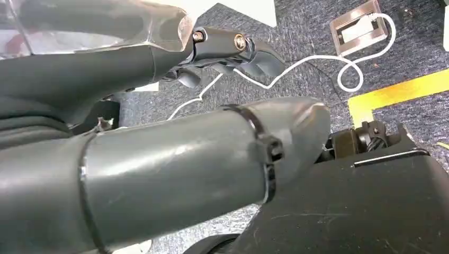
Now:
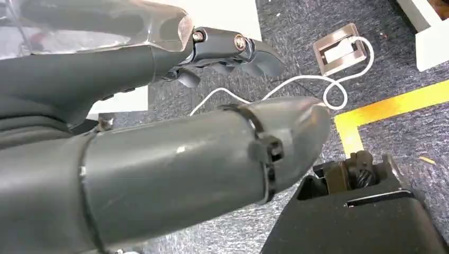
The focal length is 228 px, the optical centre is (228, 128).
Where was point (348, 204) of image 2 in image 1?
[355, 165]
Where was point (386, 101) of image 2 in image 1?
[406, 84]
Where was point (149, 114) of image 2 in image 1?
[159, 95]
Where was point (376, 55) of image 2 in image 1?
[398, 34]
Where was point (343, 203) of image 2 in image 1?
[350, 165]
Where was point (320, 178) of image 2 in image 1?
[328, 149]
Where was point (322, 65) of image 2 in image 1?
[338, 45]
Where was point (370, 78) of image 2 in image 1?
[389, 59]
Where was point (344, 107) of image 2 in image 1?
[359, 89]
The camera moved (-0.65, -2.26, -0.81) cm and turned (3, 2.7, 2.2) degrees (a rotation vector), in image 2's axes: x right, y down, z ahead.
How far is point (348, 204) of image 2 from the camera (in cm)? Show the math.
Same point in image 1: (355, 165)
Lens distortion: small
Without the rotation = (355, 165) rotated by (-3, -2.7, -2.2) degrees = (344, 172)
Parallax in y = 172 − 204 = -32 px
Pixels from centre = 172 − 128 = 44 px
Depth = (focal length × move down − pixels from centre × move ahead) ÷ parallax = (228 × (-2.26) − 44 × (-0.81)) ÷ (-32) = (-515.28 − (-35.64)) ÷ (-32) = -479.64 ÷ (-32) = 15.0 cm
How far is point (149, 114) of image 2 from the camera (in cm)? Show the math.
Same point in image 1: (159, 95)
Lens distortion: small
Without the rotation = (159, 95) rotated by (-3, -2.7, -2.2) degrees = (147, 110)
Parallax in y = 110 − 114 = -4 px, too small to triangulate
Depth by eye ≈ 109.3 cm
